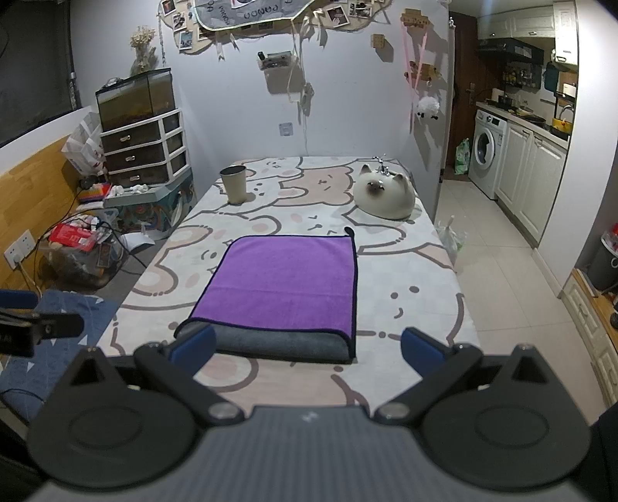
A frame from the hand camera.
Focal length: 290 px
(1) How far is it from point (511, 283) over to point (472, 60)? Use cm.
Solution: Approx. 251.8 cm
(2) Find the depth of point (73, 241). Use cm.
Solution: Approx. 77.3 cm
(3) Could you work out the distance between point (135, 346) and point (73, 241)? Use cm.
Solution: Approx. 66.3 cm
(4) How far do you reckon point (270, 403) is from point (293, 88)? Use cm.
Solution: Approx. 109.5 cm
